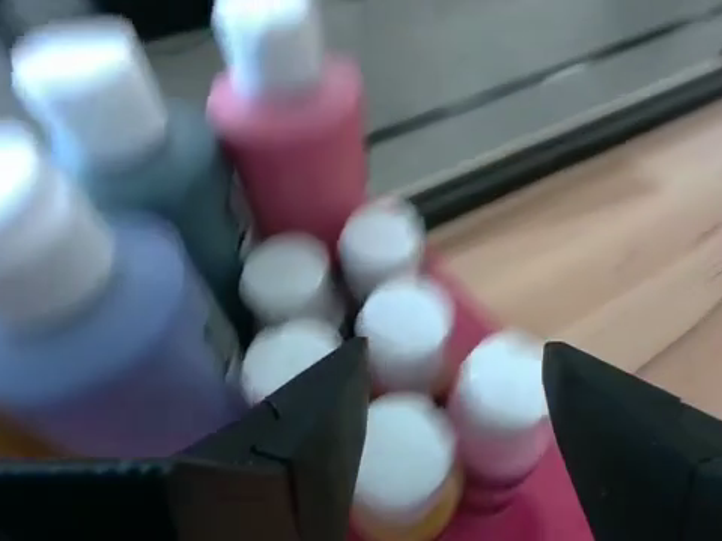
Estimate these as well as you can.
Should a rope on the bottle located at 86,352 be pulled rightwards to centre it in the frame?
yes
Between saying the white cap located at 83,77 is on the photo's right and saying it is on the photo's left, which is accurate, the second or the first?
the second
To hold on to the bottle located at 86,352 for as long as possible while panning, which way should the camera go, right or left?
left
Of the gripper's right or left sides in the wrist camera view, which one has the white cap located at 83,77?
left
